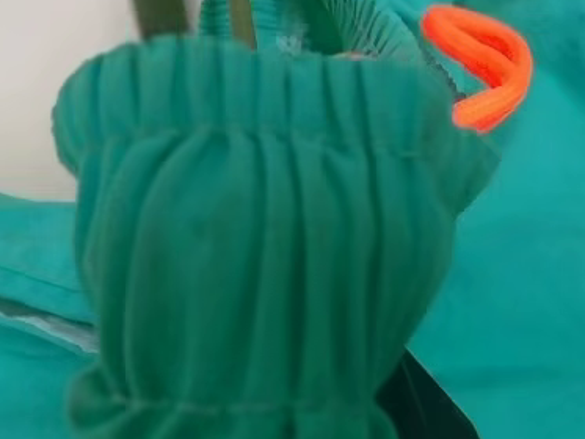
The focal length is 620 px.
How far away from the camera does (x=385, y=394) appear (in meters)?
0.067

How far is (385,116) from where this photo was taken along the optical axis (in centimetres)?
6.3

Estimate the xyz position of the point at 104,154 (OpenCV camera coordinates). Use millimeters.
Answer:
(-20, -7, 63)

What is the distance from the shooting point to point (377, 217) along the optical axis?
61 mm

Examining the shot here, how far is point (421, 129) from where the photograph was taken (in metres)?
0.065

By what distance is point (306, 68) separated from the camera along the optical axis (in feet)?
0.205

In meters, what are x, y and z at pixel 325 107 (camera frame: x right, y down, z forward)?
(0.003, -0.011, 0.062)

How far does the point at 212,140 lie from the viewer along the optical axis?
0.060 metres

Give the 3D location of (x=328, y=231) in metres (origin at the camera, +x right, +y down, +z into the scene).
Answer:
(0.003, 0.001, 0.059)

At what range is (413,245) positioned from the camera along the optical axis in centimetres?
6.2

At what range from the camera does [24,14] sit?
245 mm

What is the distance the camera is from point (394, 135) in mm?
63
